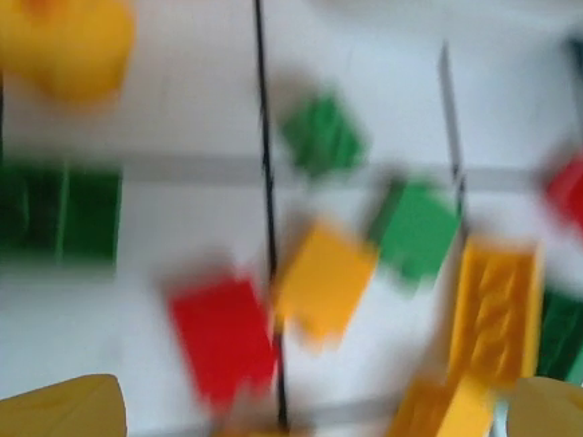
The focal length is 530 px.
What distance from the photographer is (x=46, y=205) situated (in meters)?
0.152

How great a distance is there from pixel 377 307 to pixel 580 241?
0.135 metres

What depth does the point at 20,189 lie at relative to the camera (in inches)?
5.90

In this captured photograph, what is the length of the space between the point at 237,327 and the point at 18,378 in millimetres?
73

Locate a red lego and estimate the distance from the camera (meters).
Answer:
[224,339], 0.188 meters

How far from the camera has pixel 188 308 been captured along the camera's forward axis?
0.607ft

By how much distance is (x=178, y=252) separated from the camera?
0.202 meters

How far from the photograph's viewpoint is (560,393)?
3.20 inches

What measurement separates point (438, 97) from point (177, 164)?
0.450 ft

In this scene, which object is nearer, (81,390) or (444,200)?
(81,390)

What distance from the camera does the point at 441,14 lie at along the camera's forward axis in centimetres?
21.5

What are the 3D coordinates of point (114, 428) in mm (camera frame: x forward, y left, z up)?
(92, 30, -36)

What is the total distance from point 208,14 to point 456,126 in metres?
0.132

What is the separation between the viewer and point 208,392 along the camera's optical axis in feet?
0.599

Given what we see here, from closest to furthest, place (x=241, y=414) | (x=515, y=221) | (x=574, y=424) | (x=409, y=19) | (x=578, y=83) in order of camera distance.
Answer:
(x=574, y=424) → (x=241, y=414) → (x=409, y=19) → (x=515, y=221) → (x=578, y=83)

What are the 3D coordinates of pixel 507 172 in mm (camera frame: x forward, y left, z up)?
(272, -113, 24)

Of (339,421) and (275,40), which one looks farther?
(275,40)

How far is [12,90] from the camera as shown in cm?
19.0
